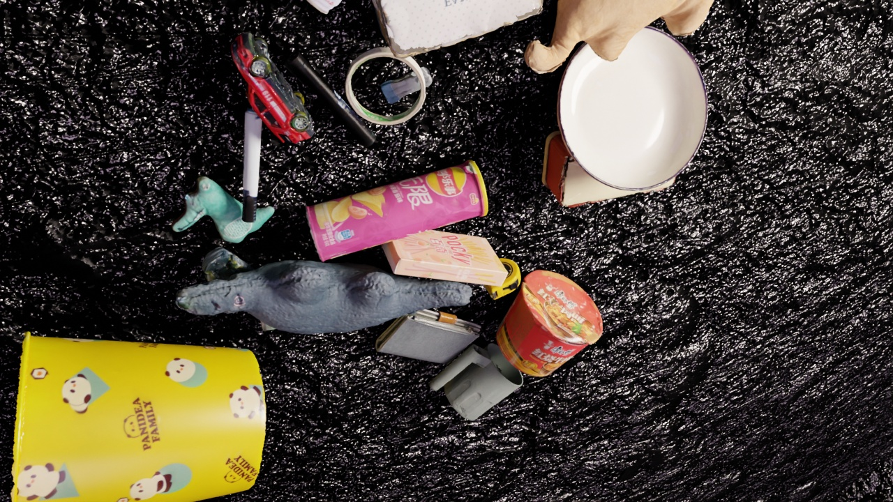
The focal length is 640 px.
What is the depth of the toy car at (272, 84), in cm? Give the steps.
Edge pixels: (235, 38), (302, 141)
True span across the view ≈ 12.4 cm
Apparent span = √((302 - 235)² + (141 - 38)²) = 123 px
Distance from the camera = focal length · true span / apparent span = 640 · 12.4 / 123 = 64.5 cm
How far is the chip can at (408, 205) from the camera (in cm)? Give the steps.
Edge pixels: (311, 234), (485, 184)
True span across the view ≈ 21.9 cm
Apparent span = √((485 - 311)² + (234 - 184)²) = 181 px
Distance from the camera = focal length · true span / apparent span = 640 · 21.9 / 181 = 77.4 cm
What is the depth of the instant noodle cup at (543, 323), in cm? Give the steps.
Edge pixels: (501, 352), (586, 293)
True span across the view ≈ 15.5 cm
Apparent span = √((586 - 501)² + (352 - 293)²) = 103 px
Distance from the camera = focal length · true span / apparent span = 640 · 15.5 / 103 = 96.3 cm
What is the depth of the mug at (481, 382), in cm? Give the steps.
Edge pixels: (450, 405), (505, 357)
True span across the view ≈ 11.6 cm
Apparent span = √((505 - 450)² + (405 - 357)²) = 73 px
Distance from the camera = focal length · true span / apparent span = 640 · 11.6 / 73 = 101.7 cm
